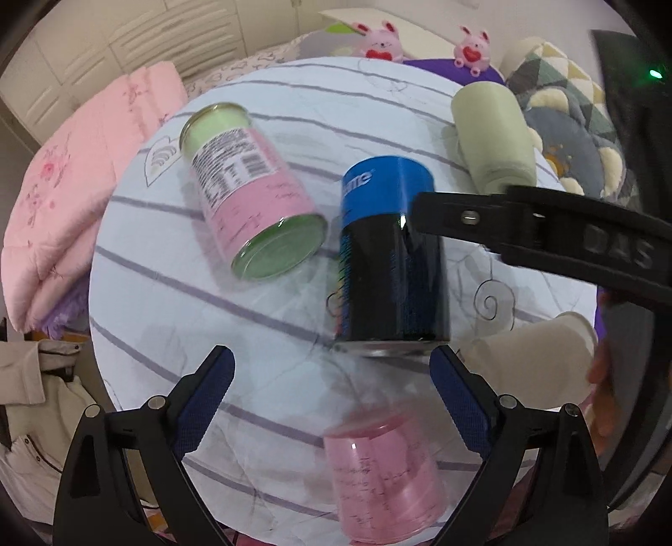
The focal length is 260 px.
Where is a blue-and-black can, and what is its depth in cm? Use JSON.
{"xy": [391, 256], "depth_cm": 12.4}
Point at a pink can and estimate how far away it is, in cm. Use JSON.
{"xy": [382, 479], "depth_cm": 9.1}
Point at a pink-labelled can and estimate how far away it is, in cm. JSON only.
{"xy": [252, 193], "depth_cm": 13.0}
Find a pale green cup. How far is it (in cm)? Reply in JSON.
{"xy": [494, 135], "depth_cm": 15.8}
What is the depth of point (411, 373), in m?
0.161
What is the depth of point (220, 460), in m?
0.139
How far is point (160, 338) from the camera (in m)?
0.166
